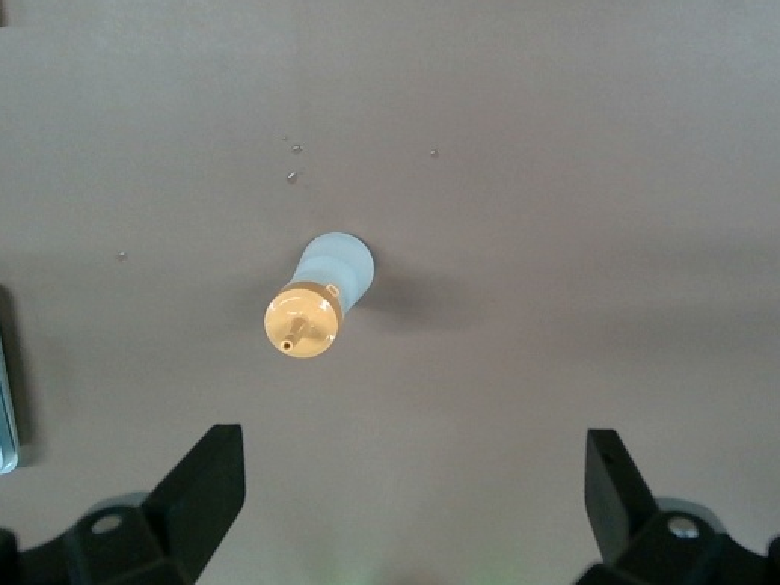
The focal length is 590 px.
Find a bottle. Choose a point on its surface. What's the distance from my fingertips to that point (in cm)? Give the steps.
Where the fingertips would meet: at (419, 441), depth: about 16.4 cm
Bottle: at (335, 270), depth: about 47.8 cm
Ahead = object depth - fingertip depth = 47.8 - 16.4 = 31.4 cm
Right of the fingertips: about -8.9 cm
Down from the fingertips: about -2.5 cm
Total distance = sqrt(ahead^2 + right^2 + down^2) = sqrt(31.4^2 + (-8.9)^2 + (-2.5)^2) = 32.7 cm
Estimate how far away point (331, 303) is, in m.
0.421
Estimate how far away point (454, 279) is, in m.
0.579
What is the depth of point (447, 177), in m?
0.559
